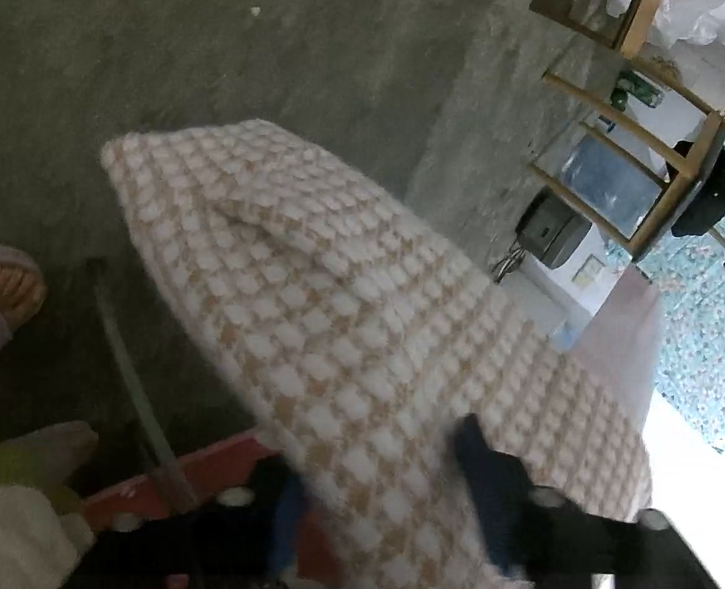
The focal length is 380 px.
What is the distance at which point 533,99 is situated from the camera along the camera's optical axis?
72.8cm

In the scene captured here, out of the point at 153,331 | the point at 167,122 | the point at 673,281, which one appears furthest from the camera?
the point at 673,281

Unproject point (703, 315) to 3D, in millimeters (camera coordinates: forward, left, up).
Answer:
(1054, -1371, -36)

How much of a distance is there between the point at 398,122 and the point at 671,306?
1.391 m

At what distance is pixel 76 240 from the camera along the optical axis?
0.999 ft

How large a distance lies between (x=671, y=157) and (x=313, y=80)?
26.81 inches

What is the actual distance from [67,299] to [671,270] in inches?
69.34

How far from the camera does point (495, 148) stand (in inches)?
30.96

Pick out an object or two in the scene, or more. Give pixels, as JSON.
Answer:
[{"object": "sleeve", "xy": [335, 321]}]

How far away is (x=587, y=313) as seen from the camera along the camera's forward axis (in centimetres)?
147.9

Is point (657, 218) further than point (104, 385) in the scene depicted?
Yes

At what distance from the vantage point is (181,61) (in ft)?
0.892

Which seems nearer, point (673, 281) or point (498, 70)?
point (498, 70)

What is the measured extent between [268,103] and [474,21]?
345 millimetres

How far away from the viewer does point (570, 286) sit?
1514 millimetres

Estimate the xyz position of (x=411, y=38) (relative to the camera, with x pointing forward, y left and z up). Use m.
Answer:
(0.418, -0.059, 0.346)

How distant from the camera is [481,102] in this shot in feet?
2.047

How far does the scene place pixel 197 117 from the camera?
329 mm
